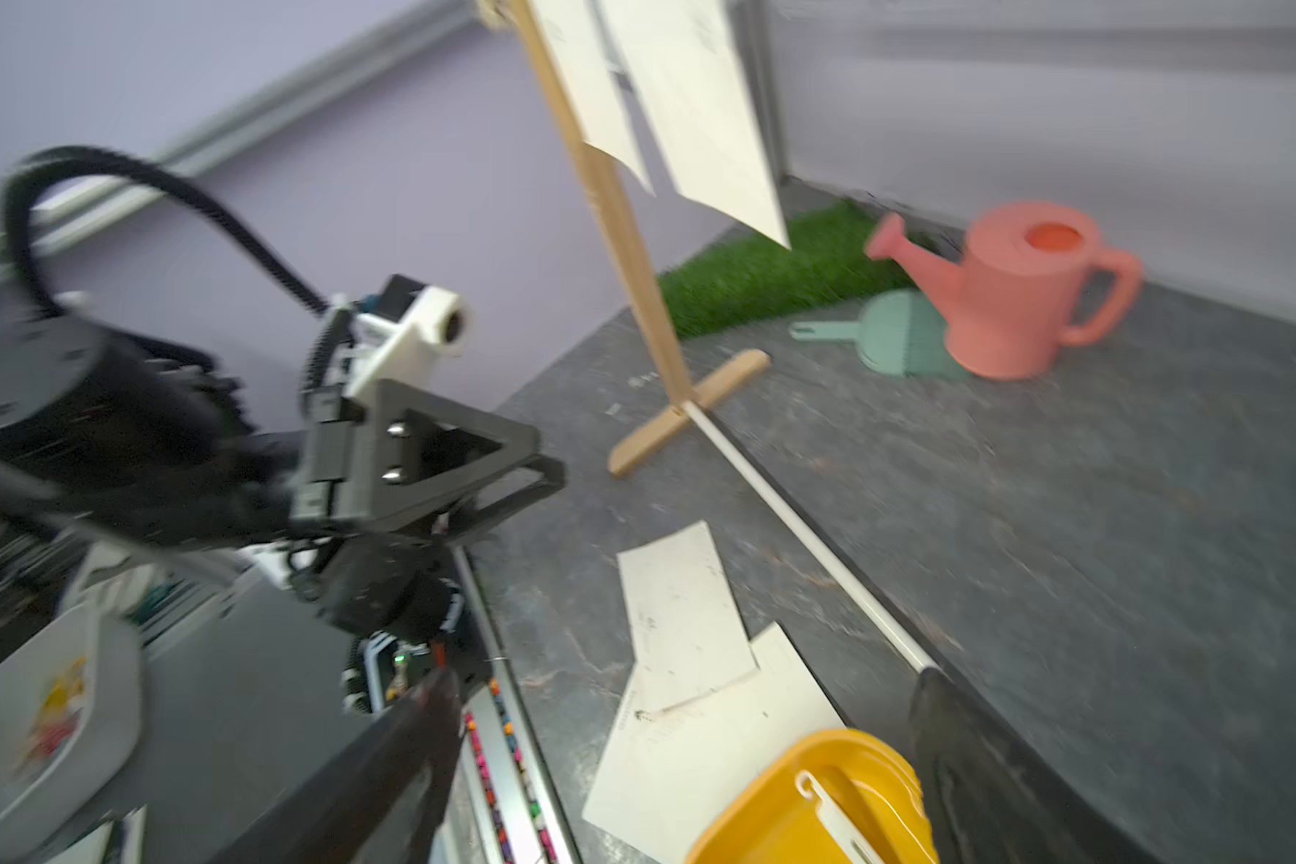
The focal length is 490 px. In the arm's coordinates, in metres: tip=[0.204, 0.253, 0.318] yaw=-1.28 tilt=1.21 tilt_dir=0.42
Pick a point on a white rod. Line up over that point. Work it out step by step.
White rod: pixel (861, 595)
Where the gripper would land: (825, 828)
Offset right in the picture ~ 0.051 m
Offset up in the picture ~ 0.133 m
Picture right, in the arm's axes = (cos(yaw), sin(yaw)) = (cos(-1.28), sin(-1.28)) = (0.287, -0.958)
Picture up, in the arm's axes = (-sin(yaw), cos(yaw)) = (0.958, 0.287)
Move = offset right * picture right + offset up * picture up = 0.051 * (0.287, -0.958) + 0.133 * (0.958, 0.287) = (0.142, -0.011) m
Goal = tip + move = (0.204, 0.253) + (0.142, -0.011) = (0.346, 0.242) m
Length of the move = sqrt(0.142**2 + (-0.011)**2) = 0.142 m
Lined up to begin with (within 0.02 m)? 0.142 >= 0.02, so no
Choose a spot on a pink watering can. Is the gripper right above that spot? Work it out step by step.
Pink watering can: pixel (1006, 297)
Where the gripper would land: (825, 828)
Offset right in the picture ~ 0.213 m
Offset up in the picture ~ 0.319 m
Picture right, in the arm's axes = (cos(yaw), sin(yaw)) = (cos(-1.28), sin(-1.28)) = (0.287, -0.958)
Picture up, in the arm's axes = (-sin(yaw), cos(yaw)) = (0.958, 0.287)
Move = offset right * picture right + offset up * picture up = 0.213 * (0.287, -0.958) + 0.319 * (0.958, 0.287) = (0.367, -0.113) m
Goal = tip + move = (0.204, 0.253) + (0.367, -0.113) = (0.571, 0.140) m
Length of the move = sqrt(0.367**2 + (-0.113)**2) = 0.384 m
Lined up (within 0.02 m)? 0.384 >= 0.02, so no
